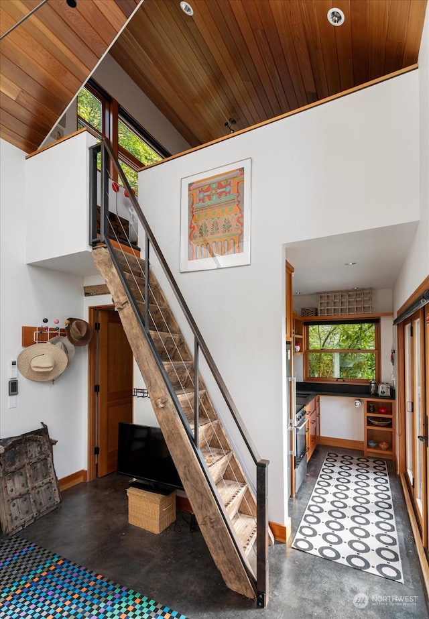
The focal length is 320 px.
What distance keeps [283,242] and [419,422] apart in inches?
79.2

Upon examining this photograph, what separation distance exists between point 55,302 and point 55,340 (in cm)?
44

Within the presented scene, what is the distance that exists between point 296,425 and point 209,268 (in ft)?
6.22

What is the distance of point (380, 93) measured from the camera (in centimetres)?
246

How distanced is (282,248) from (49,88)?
2689 mm

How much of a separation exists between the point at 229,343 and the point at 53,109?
2.93m

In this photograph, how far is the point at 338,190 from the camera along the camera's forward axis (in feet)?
8.53

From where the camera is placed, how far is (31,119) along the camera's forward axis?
127 inches

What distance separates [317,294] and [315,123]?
3.40 meters

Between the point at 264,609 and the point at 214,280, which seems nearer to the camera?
the point at 264,609

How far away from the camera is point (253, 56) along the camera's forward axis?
3.53 m

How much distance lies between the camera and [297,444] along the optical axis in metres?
3.48

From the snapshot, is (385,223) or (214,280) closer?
(385,223)

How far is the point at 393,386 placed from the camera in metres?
4.90

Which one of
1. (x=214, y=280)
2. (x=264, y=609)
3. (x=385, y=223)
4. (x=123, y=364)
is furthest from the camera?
(x=123, y=364)

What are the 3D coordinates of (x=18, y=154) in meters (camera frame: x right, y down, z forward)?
(-2.04, -1.61, 3.36)

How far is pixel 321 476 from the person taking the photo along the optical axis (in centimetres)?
400

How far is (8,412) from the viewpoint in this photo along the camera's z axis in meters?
3.17

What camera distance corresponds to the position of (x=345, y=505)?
10.8 ft

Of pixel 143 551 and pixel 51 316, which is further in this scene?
pixel 51 316

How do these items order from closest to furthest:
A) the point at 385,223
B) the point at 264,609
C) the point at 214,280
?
1. the point at 264,609
2. the point at 385,223
3. the point at 214,280

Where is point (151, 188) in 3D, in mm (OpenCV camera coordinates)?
(-709, -1364, 3654)

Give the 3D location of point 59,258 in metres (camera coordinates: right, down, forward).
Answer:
(-1.54, -0.51, 3.22)
